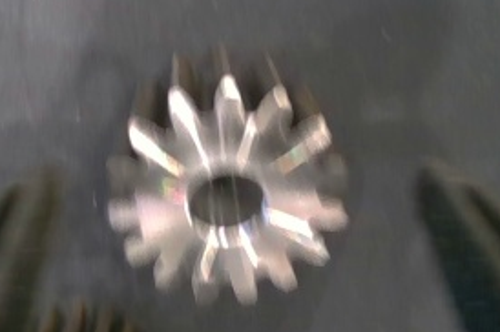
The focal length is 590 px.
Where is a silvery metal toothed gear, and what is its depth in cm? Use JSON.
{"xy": [229, 181], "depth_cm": 11.8}
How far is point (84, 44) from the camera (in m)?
0.135
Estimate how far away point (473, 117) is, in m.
0.143
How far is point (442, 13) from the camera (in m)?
0.131
